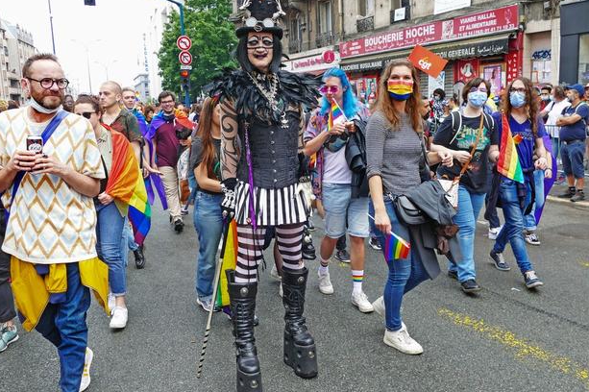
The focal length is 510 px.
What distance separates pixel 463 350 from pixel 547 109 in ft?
30.0

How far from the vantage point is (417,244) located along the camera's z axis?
3.58 meters

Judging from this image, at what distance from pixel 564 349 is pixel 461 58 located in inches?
616

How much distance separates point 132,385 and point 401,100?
2632 millimetres

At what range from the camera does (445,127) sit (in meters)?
4.71

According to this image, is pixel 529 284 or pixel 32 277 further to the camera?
pixel 529 284

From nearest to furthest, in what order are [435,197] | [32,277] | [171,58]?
[32,277] → [435,197] → [171,58]

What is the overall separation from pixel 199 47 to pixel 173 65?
3.91 metres

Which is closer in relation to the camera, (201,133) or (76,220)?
(76,220)

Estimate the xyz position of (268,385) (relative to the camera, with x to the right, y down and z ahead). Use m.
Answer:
(-0.16, 1.19, 3.24)

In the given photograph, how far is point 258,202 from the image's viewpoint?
3.15 metres

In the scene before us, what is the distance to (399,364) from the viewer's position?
11.3 feet

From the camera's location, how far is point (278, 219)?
314 centimetres

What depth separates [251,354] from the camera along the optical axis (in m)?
3.14

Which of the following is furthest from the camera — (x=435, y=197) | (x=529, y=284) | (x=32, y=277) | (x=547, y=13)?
(x=547, y=13)

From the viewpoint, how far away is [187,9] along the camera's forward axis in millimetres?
35735

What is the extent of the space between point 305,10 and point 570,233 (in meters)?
24.2

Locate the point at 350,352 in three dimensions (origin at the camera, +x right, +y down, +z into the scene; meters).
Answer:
(0.39, 1.10, 3.64)

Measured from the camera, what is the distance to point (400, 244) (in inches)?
136

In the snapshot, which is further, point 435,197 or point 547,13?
point 547,13

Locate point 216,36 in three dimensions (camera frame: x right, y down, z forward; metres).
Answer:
(-5.19, -10.63, 34.16)

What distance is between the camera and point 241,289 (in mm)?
3218

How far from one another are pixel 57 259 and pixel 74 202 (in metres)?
0.32
